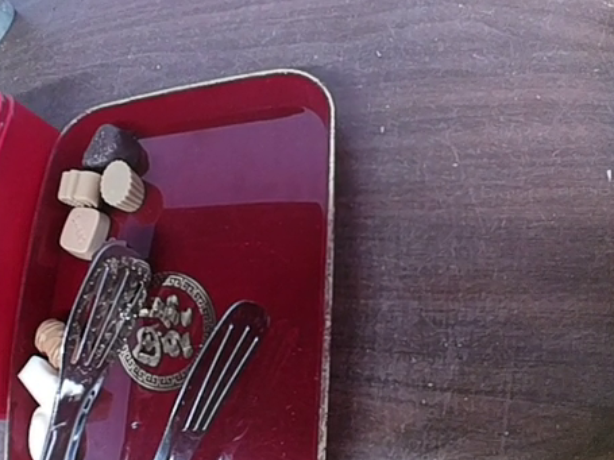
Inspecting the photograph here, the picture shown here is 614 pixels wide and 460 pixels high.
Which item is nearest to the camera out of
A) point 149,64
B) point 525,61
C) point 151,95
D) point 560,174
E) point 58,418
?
point 58,418

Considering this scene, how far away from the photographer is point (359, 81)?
21.9cm

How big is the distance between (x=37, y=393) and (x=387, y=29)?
0.256 meters

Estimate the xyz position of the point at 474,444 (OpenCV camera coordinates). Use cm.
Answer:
(6.4, 8.1, 15.3)

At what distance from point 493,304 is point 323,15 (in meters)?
0.180

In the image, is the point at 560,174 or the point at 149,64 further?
the point at 149,64

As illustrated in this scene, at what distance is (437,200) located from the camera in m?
0.189

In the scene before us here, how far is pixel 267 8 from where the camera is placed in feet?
0.838

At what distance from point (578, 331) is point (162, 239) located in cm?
19.1

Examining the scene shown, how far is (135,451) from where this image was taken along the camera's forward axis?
18.4 cm

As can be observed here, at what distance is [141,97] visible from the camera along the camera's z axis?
0.227 m

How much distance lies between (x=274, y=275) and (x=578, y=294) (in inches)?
5.02

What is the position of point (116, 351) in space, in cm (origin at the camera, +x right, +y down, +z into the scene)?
(-8.5, 5.3, 18.8)

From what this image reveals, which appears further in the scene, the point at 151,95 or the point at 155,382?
the point at 151,95

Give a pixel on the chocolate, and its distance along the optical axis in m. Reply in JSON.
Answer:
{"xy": [123, 186], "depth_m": 0.212}

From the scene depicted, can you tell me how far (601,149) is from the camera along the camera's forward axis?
0.177m

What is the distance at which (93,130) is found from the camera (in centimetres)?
24.0

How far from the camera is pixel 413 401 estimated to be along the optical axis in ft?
0.541
